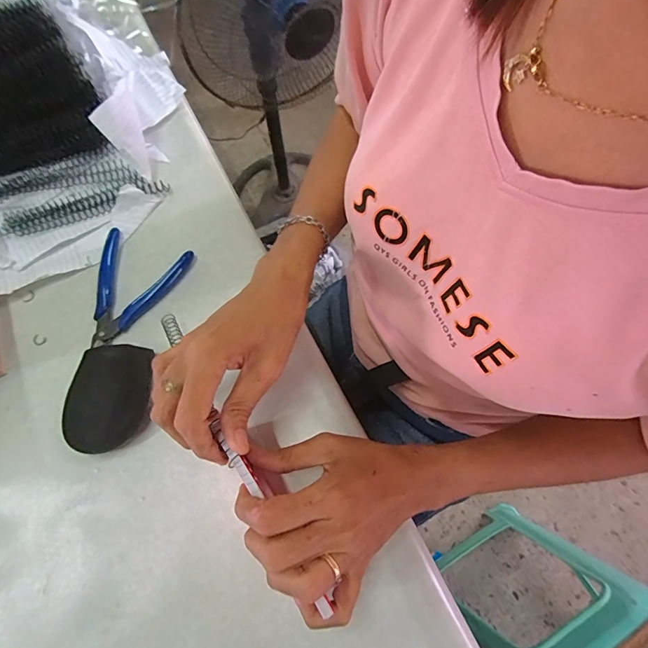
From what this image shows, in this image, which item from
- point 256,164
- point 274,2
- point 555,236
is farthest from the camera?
point 256,164

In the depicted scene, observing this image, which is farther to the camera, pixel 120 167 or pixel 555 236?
pixel 120 167

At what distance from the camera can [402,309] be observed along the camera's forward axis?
1.060ft

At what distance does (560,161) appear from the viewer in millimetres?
177

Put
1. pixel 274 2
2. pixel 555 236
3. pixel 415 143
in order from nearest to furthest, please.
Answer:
pixel 555 236 < pixel 415 143 < pixel 274 2

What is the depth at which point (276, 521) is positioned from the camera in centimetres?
23.5

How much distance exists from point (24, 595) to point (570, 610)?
1.074 m

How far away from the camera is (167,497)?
32.9 centimetres

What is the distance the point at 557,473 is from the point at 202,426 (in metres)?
0.268

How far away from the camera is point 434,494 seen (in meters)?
0.296

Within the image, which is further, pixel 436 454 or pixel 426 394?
pixel 426 394

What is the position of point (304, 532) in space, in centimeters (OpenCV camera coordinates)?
(-1.2, 12.4, 24.1)

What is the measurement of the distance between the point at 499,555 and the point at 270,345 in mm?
1006

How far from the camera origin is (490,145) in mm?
196

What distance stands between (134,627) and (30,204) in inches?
15.75

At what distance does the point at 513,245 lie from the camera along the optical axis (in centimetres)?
21.1

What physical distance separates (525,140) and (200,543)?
1.124 ft

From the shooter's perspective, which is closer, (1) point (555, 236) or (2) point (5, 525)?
(1) point (555, 236)

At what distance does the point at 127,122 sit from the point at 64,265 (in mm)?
152

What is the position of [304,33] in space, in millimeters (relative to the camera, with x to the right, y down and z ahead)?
(-32, -484, 675)

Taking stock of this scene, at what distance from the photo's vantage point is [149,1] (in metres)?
0.507

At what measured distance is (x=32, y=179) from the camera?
423mm

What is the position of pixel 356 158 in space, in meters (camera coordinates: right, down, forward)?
(0.023, -0.116, 0.285)
